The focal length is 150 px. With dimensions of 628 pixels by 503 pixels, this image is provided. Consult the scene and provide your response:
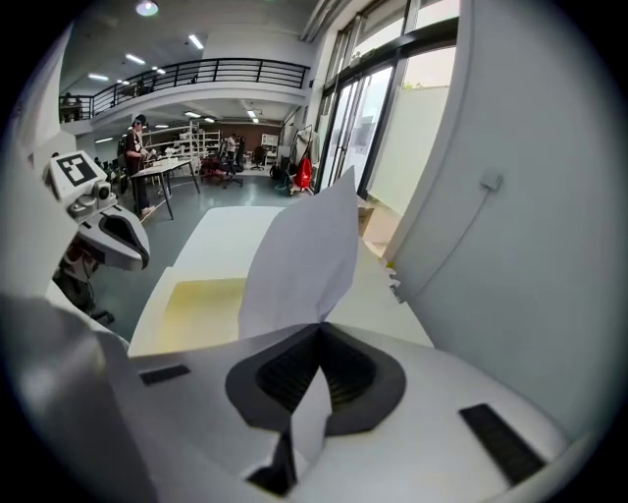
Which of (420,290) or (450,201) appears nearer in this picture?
(450,201)

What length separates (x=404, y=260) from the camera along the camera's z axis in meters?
0.88

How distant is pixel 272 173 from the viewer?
13.955 ft

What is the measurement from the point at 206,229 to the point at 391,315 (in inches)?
26.40

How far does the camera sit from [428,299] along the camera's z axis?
2.307 ft

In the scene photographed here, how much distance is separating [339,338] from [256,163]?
20.716 ft

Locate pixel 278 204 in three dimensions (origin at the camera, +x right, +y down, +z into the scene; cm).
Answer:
(-75.8, -86.9, 281.2)

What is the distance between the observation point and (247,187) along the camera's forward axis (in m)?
3.35

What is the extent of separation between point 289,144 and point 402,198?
4697mm

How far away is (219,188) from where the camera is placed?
3028mm

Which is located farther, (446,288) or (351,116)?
(351,116)

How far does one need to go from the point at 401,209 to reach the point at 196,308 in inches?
61.56

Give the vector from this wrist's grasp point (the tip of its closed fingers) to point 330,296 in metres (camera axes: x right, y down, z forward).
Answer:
(0.018, -0.015, 0.008)

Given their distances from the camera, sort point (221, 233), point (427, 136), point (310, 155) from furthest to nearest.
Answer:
point (310, 155), point (427, 136), point (221, 233)

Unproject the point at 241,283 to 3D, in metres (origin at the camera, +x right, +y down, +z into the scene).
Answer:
(-0.177, 0.083, 0.325)

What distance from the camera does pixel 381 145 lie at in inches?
55.67

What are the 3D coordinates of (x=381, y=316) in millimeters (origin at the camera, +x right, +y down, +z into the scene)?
(105, 111, 217)

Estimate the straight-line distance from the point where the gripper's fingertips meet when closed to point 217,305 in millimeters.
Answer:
303

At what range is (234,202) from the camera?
2547mm

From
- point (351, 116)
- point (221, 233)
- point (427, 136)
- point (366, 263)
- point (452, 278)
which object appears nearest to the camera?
point (366, 263)

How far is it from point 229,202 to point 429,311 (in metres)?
3.19

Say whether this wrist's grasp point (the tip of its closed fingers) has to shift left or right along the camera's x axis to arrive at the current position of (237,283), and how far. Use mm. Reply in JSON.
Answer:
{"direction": "left", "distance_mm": 178}

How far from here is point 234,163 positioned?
10.225ft

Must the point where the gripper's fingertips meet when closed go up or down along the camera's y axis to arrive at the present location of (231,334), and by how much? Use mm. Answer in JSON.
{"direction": "down", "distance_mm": 125}

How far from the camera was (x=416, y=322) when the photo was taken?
0.19 m

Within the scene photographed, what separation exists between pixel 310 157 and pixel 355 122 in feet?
4.48

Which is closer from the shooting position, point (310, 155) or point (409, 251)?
point (409, 251)
